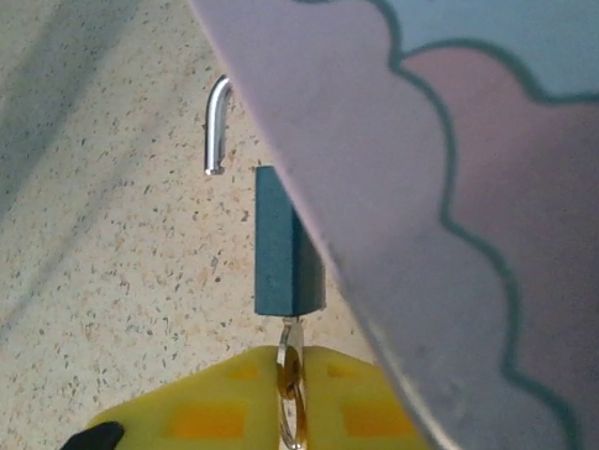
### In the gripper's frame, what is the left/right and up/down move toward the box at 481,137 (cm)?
right: 1 centimeter, up: 6 centimeters

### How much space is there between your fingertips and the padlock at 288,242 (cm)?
about 3 centimeters

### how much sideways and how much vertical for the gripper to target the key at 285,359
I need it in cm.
left: 0 centimeters, up: 1 centimeter

